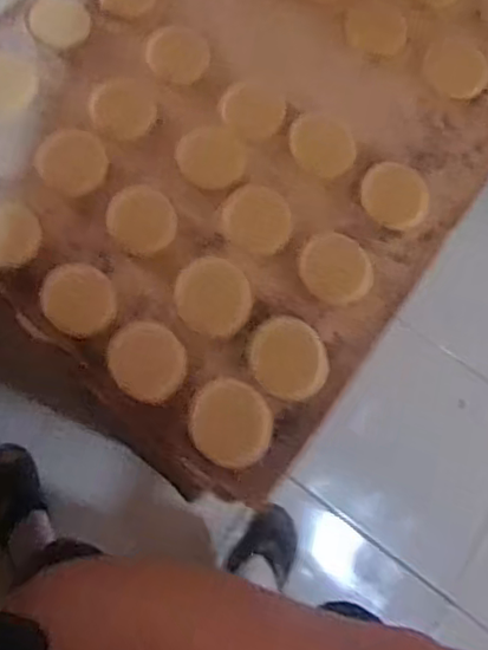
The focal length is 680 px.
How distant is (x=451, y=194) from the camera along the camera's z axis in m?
0.571

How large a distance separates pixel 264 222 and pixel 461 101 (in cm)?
21.7

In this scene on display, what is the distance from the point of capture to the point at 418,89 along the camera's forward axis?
1.920 ft

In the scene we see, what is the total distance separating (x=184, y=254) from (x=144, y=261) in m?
0.032

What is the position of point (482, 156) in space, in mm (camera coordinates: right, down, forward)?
(205, -145, 579)

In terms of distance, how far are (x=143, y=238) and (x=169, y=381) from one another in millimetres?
110

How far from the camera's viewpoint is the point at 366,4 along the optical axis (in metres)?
0.593

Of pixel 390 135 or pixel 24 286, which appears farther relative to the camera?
pixel 390 135

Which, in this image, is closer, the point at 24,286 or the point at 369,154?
the point at 24,286

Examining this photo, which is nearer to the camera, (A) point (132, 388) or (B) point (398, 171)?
(A) point (132, 388)

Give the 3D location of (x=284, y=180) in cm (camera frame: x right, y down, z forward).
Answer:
(3.3, -11.9, 55.1)

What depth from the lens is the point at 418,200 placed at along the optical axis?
565mm

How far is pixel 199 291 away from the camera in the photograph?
20.73 inches

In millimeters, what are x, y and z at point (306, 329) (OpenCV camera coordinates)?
(47, 0, 530)

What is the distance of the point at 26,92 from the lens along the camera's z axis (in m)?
0.541

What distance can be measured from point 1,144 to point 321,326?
11.64 inches

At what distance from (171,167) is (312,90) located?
0.470 feet

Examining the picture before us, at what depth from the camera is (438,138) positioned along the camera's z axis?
57.8 cm

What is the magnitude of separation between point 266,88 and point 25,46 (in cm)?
21.4

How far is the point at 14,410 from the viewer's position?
1.365 metres

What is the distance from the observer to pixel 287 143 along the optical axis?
559mm
